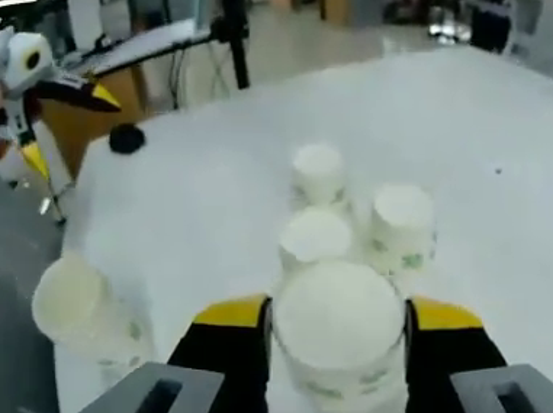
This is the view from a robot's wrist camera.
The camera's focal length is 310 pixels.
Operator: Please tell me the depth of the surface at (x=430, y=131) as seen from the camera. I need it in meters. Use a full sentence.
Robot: The surface at (x=430, y=131) appears at a camera distance of 0.434 m.
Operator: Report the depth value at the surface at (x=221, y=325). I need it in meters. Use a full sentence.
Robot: From the viewpoint of this photo, the surface at (x=221, y=325) is 0.093 m away.
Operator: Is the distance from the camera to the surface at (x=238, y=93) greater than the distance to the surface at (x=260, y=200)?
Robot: Yes
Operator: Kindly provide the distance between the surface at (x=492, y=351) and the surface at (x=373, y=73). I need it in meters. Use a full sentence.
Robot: The distance from the surface at (x=492, y=351) to the surface at (x=373, y=73) is 0.712 m.
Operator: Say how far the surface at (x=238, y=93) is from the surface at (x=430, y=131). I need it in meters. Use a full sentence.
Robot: The surface at (x=238, y=93) and the surface at (x=430, y=131) sit about 0.417 m from each other.
